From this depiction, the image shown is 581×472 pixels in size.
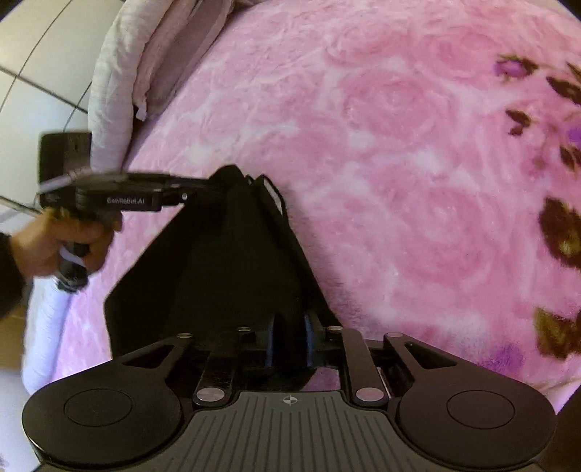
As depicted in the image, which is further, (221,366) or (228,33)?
(228,33)

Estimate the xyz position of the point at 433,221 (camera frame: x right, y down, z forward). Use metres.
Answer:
(0.109, -0.023, 0.175)

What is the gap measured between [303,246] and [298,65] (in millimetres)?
276

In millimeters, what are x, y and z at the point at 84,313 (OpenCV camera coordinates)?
(-551, 167, 591)

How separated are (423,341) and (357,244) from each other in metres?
0.090

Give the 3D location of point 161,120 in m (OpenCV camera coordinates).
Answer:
(-0.305, -0.330, 0.571)

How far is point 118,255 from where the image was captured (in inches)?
19.88

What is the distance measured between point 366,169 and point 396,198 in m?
0.041

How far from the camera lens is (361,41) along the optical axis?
264mm

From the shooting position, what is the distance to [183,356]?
0.078 meters

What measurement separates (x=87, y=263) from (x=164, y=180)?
119mm

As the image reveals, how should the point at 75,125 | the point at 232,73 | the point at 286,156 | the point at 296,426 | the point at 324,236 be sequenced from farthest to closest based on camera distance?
1. the point at 75,125
2. the point at 232,73
3. the point at 286,156
4. the point at 324,236
5. the point at 296,426

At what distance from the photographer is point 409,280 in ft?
0.582

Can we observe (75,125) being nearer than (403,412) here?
No

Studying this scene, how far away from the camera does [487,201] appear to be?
5.95 inches

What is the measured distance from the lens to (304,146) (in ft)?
0.891

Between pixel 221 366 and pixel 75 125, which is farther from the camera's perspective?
pixel 75 125

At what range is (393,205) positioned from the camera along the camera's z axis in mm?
198

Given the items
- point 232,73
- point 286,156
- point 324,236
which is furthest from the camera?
point 232,73

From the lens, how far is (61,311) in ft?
2.185

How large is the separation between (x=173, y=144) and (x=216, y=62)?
226mm

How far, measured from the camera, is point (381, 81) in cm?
23.2

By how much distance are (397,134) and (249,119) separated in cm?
22.0
